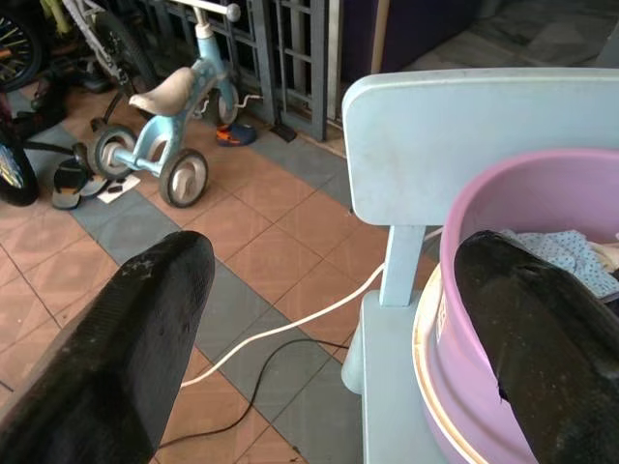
For this image, determine the depth of the point at (416, 303).
Options: 61.4 centimetres | 91.0 centimetres
61.4 centimetres
If I'm looking through this camera, how far away is the point at (503, 91)?
Options: 26.6 centimetres | 38.5 centimetres
38.5 centimetres
Guess how far the point at (453, 437) is from the lens.
Options: 49.5 centimetres | 32.2 centimetres
32.2 centimetres
does the camera sit more than 300 centimetres from the point at (254, 32)
Options: No | Yes
No
Distance from camera: which is greater, the point at (167, 202) or the point at (469, 131)?
Options: the point at (469, 131) | the point at (167, 202)
the point at (167, 202)
Could you estimate how far the point at (341, 213) is from the camera?
Options: 429.7 centimetres | 56.6 centimetres | 218.7 centimetres | 111.3 centimetres
111.3 centimetres
